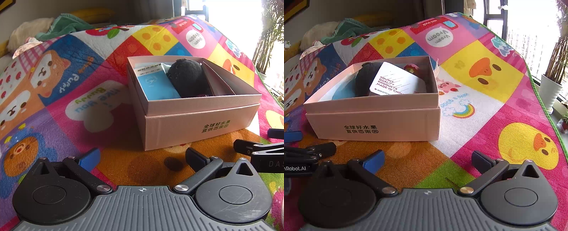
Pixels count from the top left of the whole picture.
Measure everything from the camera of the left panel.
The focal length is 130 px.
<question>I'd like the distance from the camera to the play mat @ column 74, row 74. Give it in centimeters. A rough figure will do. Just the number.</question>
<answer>30</answer>
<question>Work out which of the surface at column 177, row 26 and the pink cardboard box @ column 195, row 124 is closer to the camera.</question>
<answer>pink cardboard box @ column 195, row 124</answer>
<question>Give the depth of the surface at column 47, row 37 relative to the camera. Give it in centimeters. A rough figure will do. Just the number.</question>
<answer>50</answer>
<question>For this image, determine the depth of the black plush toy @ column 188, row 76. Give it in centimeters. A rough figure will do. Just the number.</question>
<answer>19</answer>
